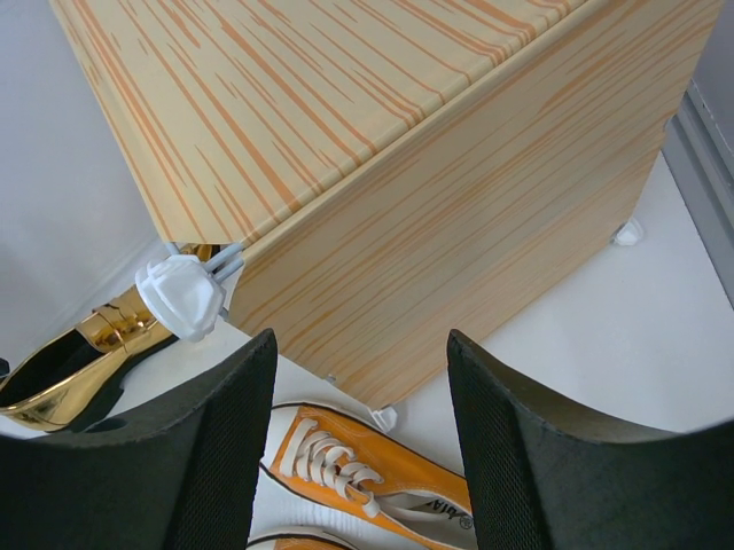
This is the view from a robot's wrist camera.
> right or left: where does the white corner knob located at 178,296 have to go to get to the orange sneaker located at 377,482?
right
> In the image, should the white corner knob located at 178,296 move up or down to reach the orange sneaker located at 377,482?
down
> Would a 10 millimeters forward shift leave the gripper's fingertips short of the orange sneaker located at 377,482? True or false?
true
> hey, quick one: if someone slid the orange sneaker located at 377,482 over to the white corner knob located at 178,296, would it be getting closer to the camera or farther from it?
closer
